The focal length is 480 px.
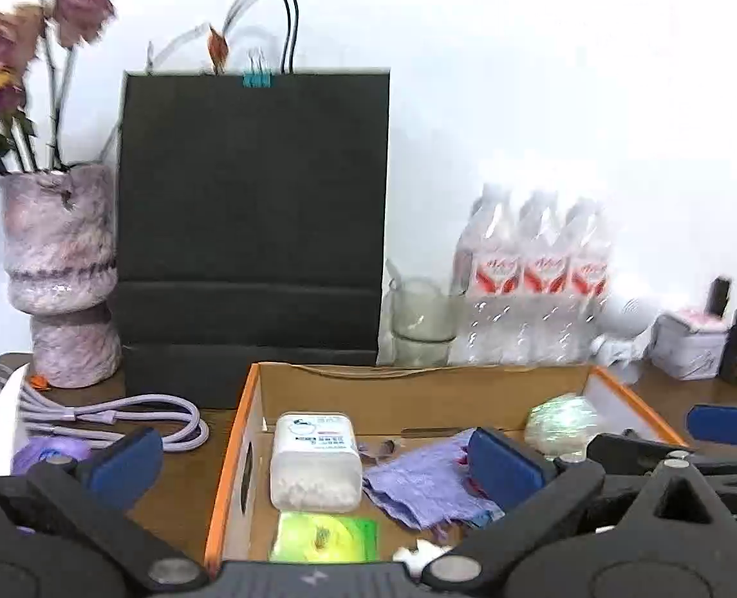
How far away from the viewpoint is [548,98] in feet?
1.691

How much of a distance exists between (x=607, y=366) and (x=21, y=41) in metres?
0.729

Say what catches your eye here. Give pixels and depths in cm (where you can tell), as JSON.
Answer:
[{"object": "purple cable", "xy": [113, 416]}, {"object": "black paper bag", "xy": [255, 229], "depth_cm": 41.8}, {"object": "purple packet", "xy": [52, 451]}, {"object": "green packet", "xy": [324, 536], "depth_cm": 27.1}, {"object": "purple cloth", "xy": [422, 483], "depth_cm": 34.2}, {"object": "shiny green ball", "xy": [564, 425], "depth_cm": 37.0}]

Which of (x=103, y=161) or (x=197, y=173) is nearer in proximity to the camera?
(x=197, y=173)

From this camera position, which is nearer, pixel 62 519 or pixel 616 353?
pixel 62 519

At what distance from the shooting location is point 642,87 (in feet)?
1.704

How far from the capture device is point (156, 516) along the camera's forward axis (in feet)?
0.963

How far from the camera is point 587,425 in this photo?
14.37 inches

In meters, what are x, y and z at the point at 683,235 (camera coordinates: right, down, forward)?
(0.464, -0.094, 0.589)

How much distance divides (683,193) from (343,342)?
0.528 m

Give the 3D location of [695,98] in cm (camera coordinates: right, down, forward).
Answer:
(47.8, -28.6, 52.8)

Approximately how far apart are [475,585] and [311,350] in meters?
0.404

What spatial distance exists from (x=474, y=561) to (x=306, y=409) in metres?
0.357

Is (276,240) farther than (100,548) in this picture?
Yes

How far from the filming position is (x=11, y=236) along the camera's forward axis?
380 mm

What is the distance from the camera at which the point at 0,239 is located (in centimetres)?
48.7

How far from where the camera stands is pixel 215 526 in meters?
0.209

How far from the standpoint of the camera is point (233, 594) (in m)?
0.051
